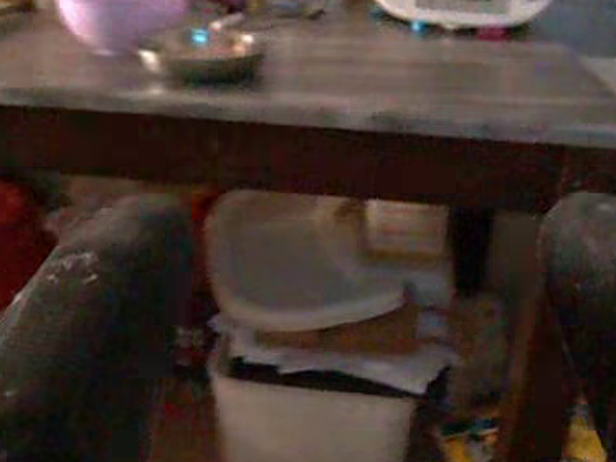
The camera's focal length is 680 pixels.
- From the camera's point of view, how much farther is the point at (75, 200) than the point at (278, 38)? Use centimetres. A rough figure will do. Say it as you would aloud.
- thirty-four centimetres
- Compute the depth of the point at (132, 291) in camera coordinates. Use centimetres. A rough figure will do. Say it as you would aloud.
- seven centimetres
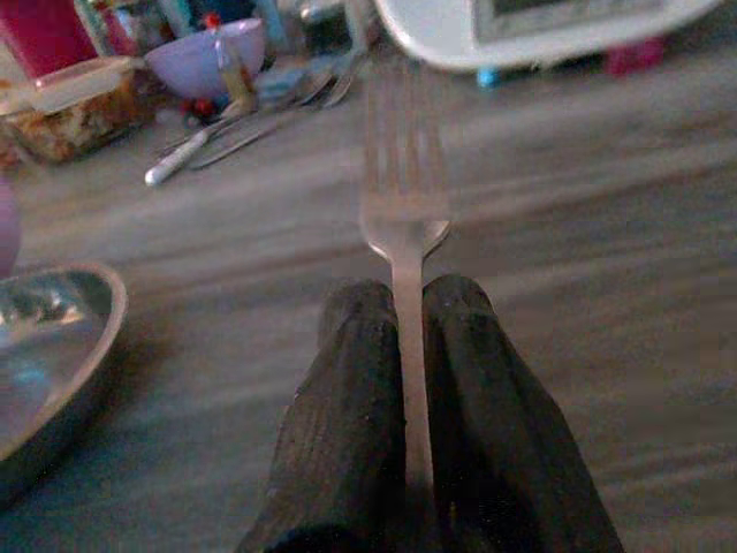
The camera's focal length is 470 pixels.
- Compute the depth of the point at (46, 227) in camera coordinates. Use centimetres. A rough figure will do. Say it as you would aloud.
- thirty-three centimetres
